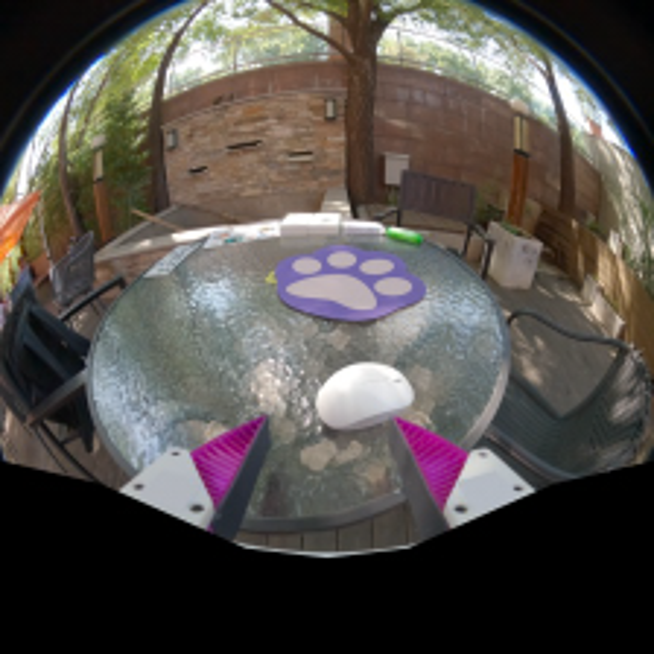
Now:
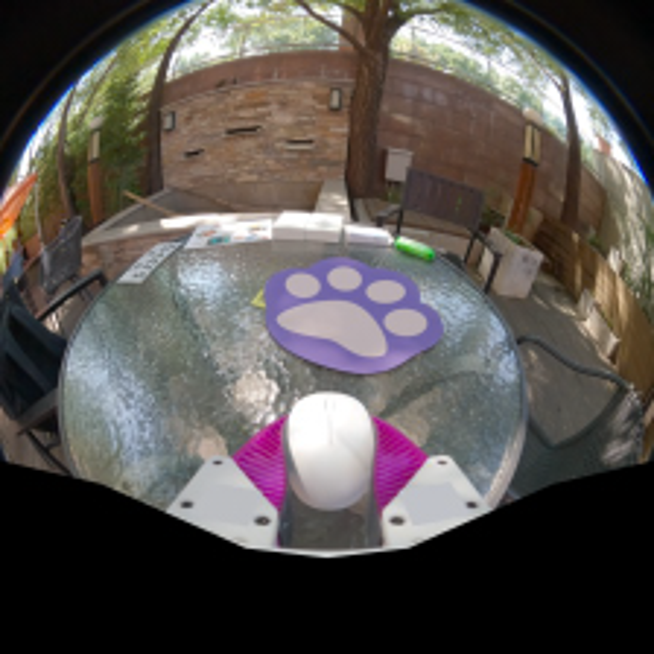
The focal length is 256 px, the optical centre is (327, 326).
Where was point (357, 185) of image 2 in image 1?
[358, 192]
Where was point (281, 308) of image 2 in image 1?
[289, 281]
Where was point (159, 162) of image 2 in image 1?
[164, 180]
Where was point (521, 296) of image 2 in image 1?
[524, 287]
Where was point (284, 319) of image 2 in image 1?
[292, 289]
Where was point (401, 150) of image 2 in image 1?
[398, 154]
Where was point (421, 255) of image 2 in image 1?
[410, 240]
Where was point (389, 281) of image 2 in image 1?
[380, 259]
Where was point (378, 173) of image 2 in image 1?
[377, 179]
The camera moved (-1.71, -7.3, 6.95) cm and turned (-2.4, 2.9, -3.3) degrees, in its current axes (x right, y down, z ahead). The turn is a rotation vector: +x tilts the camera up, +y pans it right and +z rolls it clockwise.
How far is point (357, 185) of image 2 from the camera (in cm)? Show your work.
Match in image 1: (358, 192)
Lens distortion: too large to triangulate
Depth ≈ 269.0 cm
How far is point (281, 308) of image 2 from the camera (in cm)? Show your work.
Match in image 1: (289, 281)
Lens distortion: small
With the camera's turn undone = (289, 281) rotated by (2.4, -2.9, 3.3) degrees = (278, 267)
Disparity in y = 267 - 308 = -41 px
Pixels from centre = 267 - 326 = -59 px
Depth = (focal length × move down - pixels from centre × move ahead) / disparity = (256 × (-7.3) - (-59) × 6.95) / (-41) = (-1868.8 - (-410.05)) / (-41) = -1458.75 / (-41) = 35.6 cm
